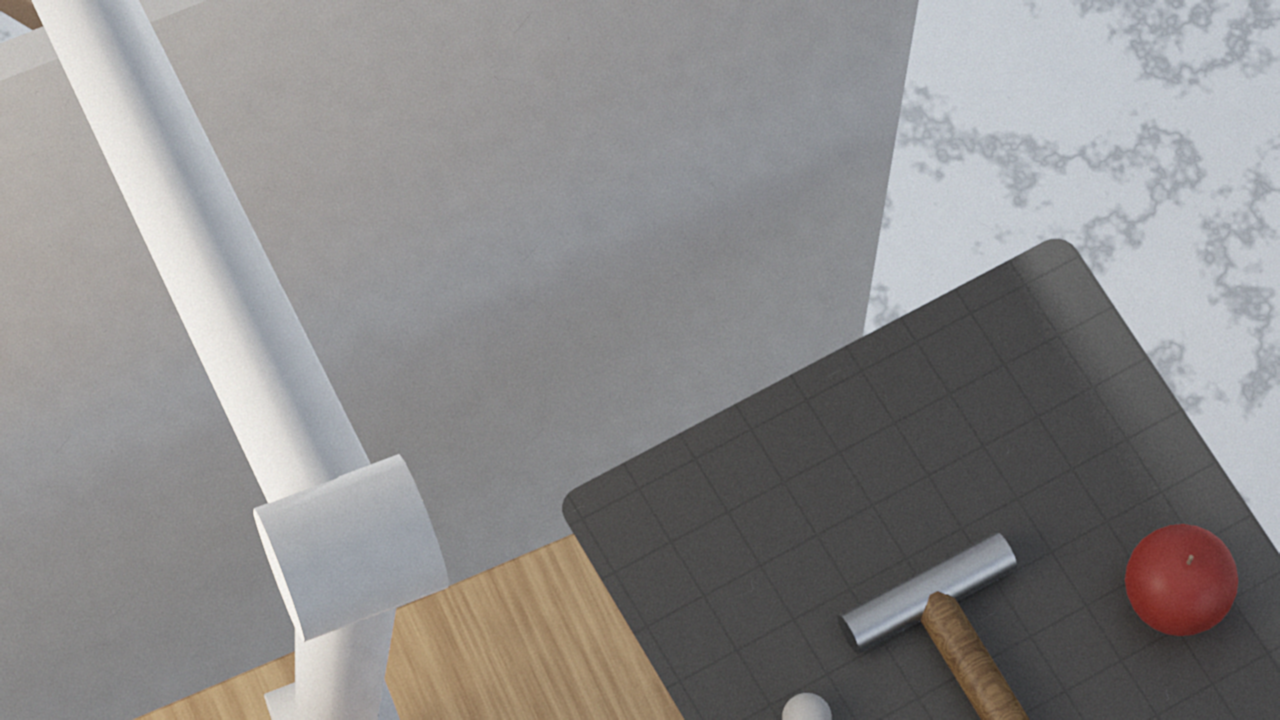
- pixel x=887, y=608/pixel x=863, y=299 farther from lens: pixel x=863, y=299
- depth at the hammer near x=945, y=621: 2.36 meters
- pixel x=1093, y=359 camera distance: 2.45 meters
